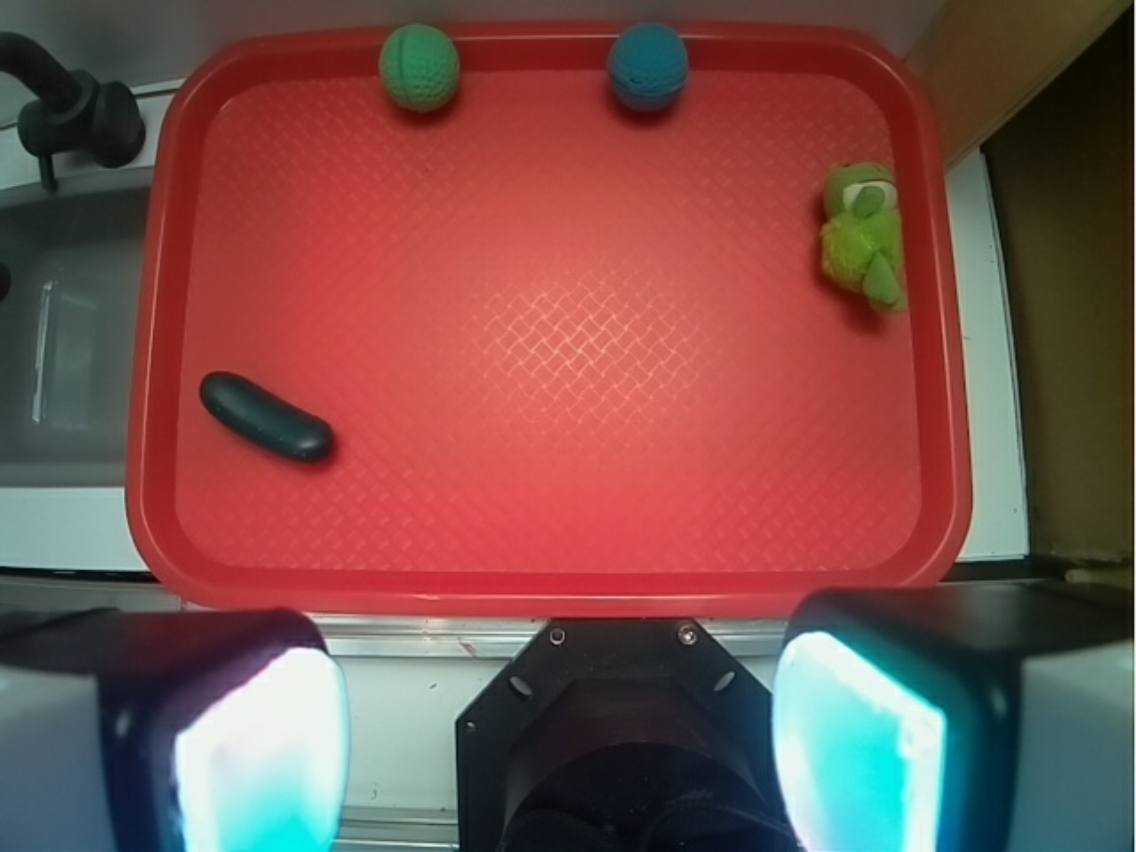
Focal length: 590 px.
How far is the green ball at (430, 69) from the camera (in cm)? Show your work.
Real size ≈ 4.4 cm
Opposite edges: (378, 69), (460, 69)
Size in pixels = 460 - 378 = 82 px
Depth = focal length · real size / size in pixels = 590 · 4.4 / 82 = 31.7 cm
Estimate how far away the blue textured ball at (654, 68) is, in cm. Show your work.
Real size ≈ 4.0 cm
Opposite edges: (609, 68), (687, 68)
Size in pixels = 687 - 609 = 78 px
Depth = focal length · real size / size in pixels = 590 · 4.0 / 78 = 30.3 cm
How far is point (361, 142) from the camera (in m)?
0.32
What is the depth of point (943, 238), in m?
0.29
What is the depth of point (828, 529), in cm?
29.6
